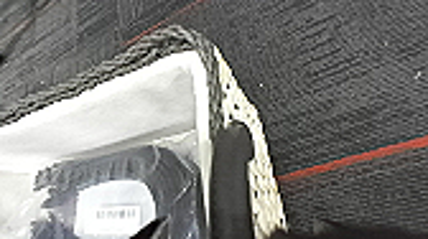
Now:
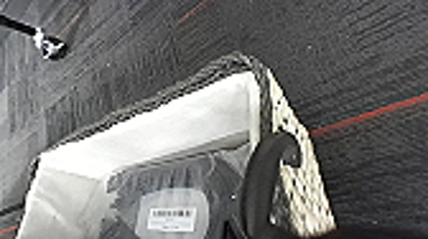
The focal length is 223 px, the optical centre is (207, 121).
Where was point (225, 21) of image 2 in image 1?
hidden
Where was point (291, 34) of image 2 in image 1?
[243, 68]
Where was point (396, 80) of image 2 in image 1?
[350, 129]
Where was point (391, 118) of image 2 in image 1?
[345, 173]
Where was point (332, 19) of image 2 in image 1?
[286, 57]
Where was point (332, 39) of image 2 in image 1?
[285, 78]
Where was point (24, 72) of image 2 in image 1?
out of view
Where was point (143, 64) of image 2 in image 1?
hidden
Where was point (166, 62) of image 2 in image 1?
hidden
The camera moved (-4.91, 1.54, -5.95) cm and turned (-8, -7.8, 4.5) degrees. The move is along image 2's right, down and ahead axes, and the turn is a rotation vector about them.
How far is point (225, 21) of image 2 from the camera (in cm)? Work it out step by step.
Same point in image 1: hidden, so can't triangulate
Depth by eye ~ 42.8 cm
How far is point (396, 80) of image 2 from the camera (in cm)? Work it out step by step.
Same point in image 1: (350, 129)
Lens distortion: small
Without the rotation = (350, 129) rotated by (8, 7.8, -4.5) degrees = (398, 83)
Disparity in y = 83 - 80 = 3 px, too small to triangulate
Depth by eye ~ 27.7 cm
